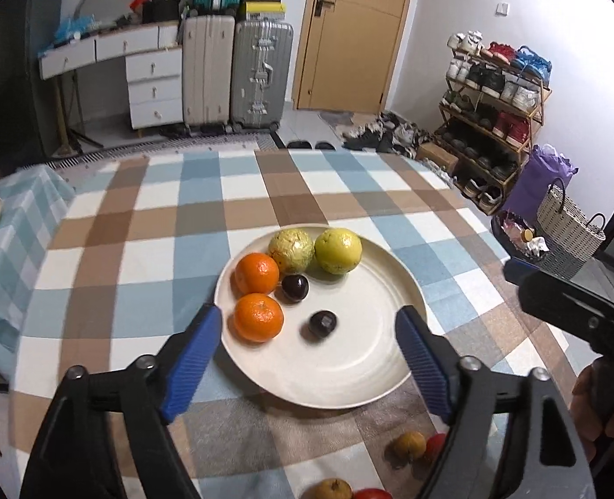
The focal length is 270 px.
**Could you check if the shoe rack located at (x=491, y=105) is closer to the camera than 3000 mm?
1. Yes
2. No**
1. Yes

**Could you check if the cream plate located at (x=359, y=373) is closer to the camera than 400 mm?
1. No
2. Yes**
2. Yes

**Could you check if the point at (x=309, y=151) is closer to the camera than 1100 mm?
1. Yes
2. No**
1. Yes

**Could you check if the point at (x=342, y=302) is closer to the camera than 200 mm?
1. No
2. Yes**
1. No

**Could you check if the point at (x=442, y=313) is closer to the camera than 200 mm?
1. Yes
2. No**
2. No

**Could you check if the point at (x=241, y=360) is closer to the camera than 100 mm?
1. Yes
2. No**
2. No

